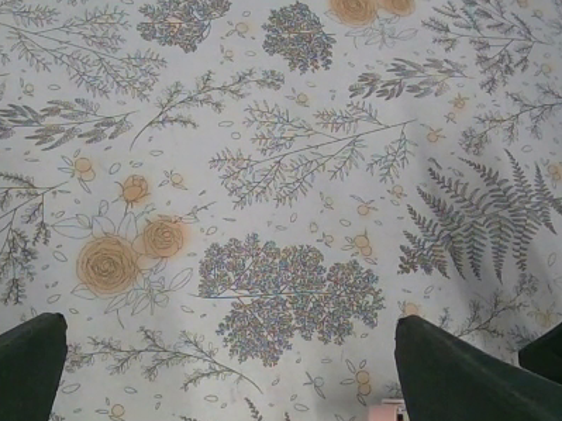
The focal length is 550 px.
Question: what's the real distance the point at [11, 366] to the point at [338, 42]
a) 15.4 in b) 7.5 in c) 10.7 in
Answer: a

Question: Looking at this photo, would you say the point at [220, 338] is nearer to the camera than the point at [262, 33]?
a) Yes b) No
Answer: a

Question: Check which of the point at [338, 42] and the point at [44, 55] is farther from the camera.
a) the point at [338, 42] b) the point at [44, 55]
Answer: a

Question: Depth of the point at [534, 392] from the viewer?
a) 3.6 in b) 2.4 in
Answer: a

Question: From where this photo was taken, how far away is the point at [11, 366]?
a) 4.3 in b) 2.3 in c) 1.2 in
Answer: a

